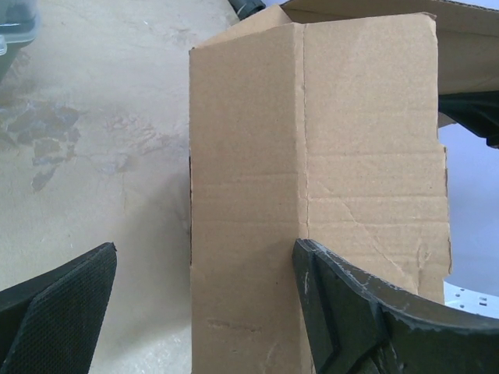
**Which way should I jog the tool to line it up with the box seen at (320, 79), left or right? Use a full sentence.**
The box seen at (320, 79) is positioned to the gripper's right.

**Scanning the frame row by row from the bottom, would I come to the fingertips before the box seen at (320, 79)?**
Yes.

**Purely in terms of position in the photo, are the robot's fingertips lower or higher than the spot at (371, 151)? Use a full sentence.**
The robot's fingertips are lower in the photo.

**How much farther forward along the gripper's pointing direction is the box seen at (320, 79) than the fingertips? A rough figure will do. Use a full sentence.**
The remaining forward travel before the fingers are even with the box seen at (320, 79) is 7 cm.

